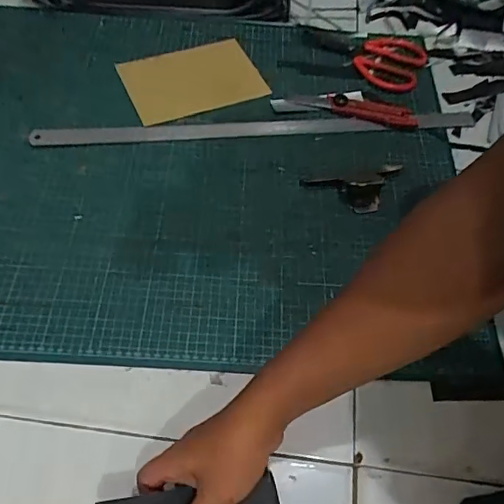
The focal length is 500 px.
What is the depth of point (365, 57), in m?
0.792
